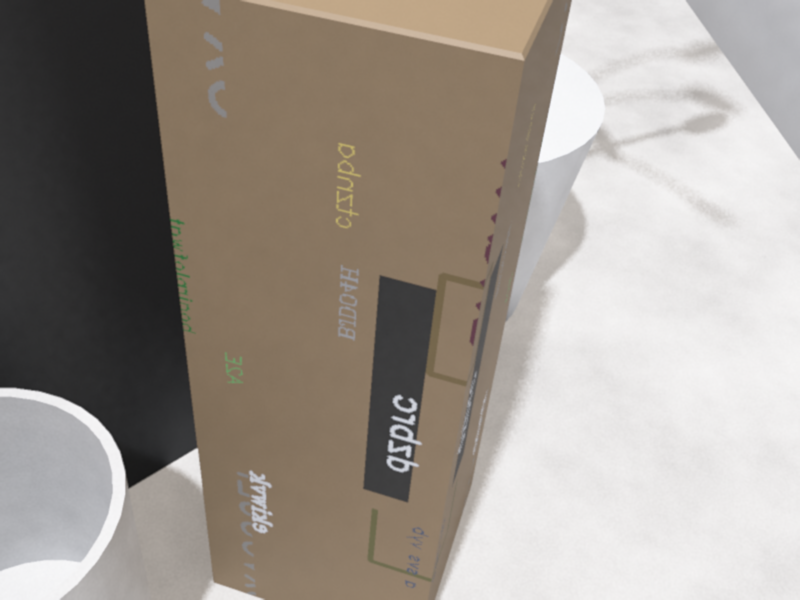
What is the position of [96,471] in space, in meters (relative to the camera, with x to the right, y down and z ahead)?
(-0.086, 0.049, 0.259)

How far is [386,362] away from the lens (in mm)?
212

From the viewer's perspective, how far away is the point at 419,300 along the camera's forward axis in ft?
0.65

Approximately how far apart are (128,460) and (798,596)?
0.24 metres

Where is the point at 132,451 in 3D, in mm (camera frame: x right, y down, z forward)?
(-95, 54, 322)

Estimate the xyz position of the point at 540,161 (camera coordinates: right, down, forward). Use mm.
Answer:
(50, -50, 326)

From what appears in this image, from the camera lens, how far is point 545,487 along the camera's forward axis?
0.35 metres

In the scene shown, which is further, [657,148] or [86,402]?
[657,148]

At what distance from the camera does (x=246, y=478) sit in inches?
10.25

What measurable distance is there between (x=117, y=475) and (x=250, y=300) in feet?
0.20

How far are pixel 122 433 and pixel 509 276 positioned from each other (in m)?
0.15

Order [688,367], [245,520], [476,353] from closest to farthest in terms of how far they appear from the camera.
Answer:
1. [476,353]
2. [245,520]
3. [688,367]

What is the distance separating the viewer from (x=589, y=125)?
1.140ft

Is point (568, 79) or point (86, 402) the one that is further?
point (568, 79)

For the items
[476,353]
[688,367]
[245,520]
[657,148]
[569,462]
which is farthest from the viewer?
[657,148]

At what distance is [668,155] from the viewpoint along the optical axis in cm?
53.1

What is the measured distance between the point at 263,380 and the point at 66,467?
3.12 inches

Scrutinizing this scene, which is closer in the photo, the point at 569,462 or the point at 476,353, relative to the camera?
the point at 476,353

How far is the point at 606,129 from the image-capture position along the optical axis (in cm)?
54.8

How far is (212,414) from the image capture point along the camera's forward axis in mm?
246

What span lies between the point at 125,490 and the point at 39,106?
9.8 centimetres

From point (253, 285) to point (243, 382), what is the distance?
0.114 feet

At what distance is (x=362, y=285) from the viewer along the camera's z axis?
0.20 metres
